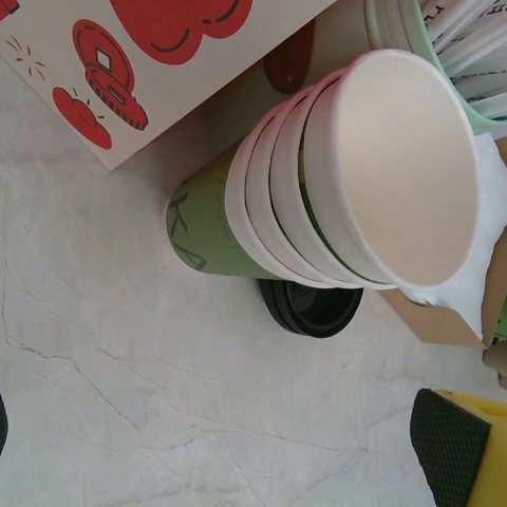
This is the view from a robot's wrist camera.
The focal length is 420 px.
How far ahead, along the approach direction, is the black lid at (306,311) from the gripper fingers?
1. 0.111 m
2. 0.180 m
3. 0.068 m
2.
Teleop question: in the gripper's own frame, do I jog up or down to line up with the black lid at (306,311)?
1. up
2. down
2.
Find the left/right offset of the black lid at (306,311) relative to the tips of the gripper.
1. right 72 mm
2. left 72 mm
1.
